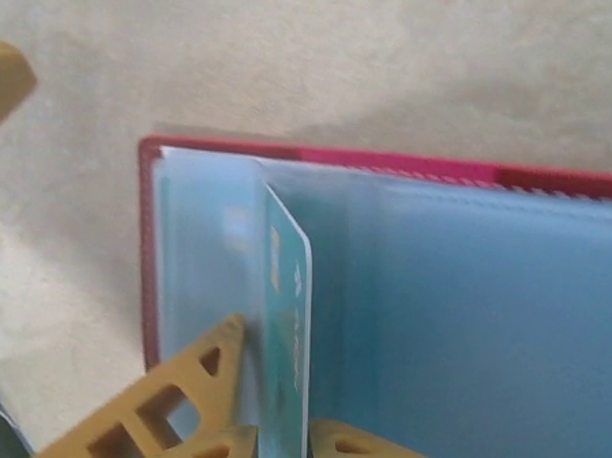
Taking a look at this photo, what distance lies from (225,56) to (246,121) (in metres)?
0.017

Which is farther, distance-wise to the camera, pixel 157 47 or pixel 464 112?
pixel 157 47

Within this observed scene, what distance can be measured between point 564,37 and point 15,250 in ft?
0.824

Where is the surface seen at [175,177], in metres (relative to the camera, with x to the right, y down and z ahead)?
(-0.036, -0.014, 0.147)

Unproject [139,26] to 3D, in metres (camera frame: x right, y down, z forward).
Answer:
(-0.047, -0.057, 0.152)

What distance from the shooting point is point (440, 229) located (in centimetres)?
8.9

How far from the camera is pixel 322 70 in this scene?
0.360ft

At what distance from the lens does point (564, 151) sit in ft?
0.266

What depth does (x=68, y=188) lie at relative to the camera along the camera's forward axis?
20.1 centimetres

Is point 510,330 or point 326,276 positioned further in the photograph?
point 326,276

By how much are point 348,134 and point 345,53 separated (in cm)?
1.5

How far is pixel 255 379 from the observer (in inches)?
4.99

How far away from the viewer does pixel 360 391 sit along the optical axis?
108 mm

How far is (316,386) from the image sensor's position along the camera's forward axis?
0.379 ft

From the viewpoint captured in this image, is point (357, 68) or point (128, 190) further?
point (128, 190)

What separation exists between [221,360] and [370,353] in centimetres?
3.1

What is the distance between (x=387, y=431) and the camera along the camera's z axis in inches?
4.13

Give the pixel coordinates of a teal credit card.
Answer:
(285, 310)
